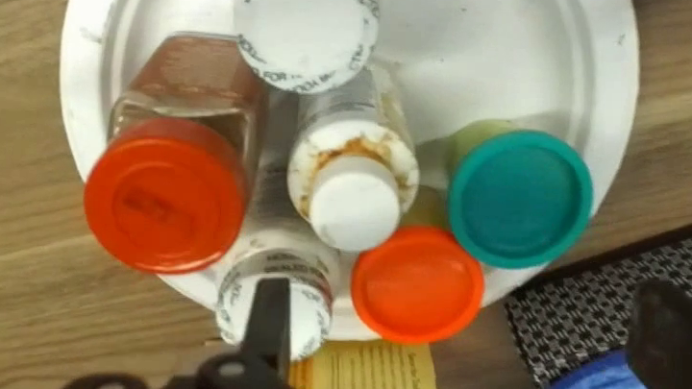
To widen the gap between the teal-lidded cup and the small-capped white bottle seen at 356,200 by moving only the small-capped white bottle seen at 356,200, should it be shoved right or left in the image? Answer: left
If I nudge the small-capped white bottle seen at 356,200 away from the teal-lidded cup, which way does it travel in the photo, right or left? Answer: left
